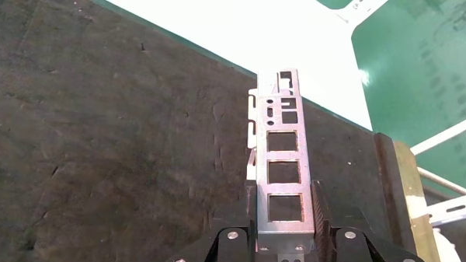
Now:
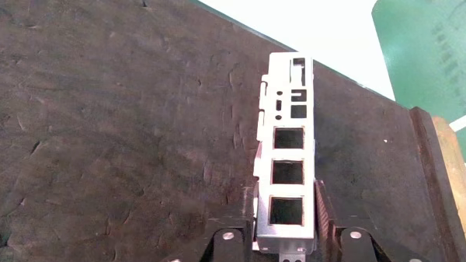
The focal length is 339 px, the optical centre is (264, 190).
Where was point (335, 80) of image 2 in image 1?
[307, 109]
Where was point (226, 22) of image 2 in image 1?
[212, 60]
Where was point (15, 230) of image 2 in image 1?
[40, 237]
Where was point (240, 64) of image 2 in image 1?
[222, 97]
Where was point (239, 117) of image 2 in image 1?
[220, 144]
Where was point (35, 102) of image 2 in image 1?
[54, 134]
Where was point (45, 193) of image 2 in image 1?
[62, 207]
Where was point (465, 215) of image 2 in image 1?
[418, 230]
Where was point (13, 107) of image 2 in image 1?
[38, 139]
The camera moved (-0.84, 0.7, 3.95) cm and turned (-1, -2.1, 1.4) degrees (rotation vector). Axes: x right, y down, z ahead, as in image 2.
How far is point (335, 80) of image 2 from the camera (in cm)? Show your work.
Same point in image 1: (307, 109)
Lens distortion: small
Corrected for the turn = (307, 109) rotated by (1, 2.1, -1.4) degrees = (318, 101)
Disparity in y = 101 - 80 = 21 px
Pixels from centre = 101 - 190 = -89 px
Depth = (focal length · move down - pixels from centre · move ahead) / disparity = (339 · 0.7 - (-89) · 3.95) / 21 = (237.3 - (-351.55)) / 21 = 588.85 / 21 = 28.0 cm
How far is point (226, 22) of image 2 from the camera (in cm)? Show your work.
Same point in image 1: (212, 60)
Lens distortion: small
Corrected for the turn = (212, 60) rotated by (1, 2.1, -1.4) degrees = (221, 55)
Disparity in y = 55 - 22 = 33 px
Pixels from centre = 55 - 190 = -135 px
Depth = (focal length · move down - pixels from centre · move ahead) / disparity = (339 · 0.7 - (-135) · 3.95) / 33 = (237.3 - (-533.25)) / 33 = 770.55 / 33 = 23.3 cm
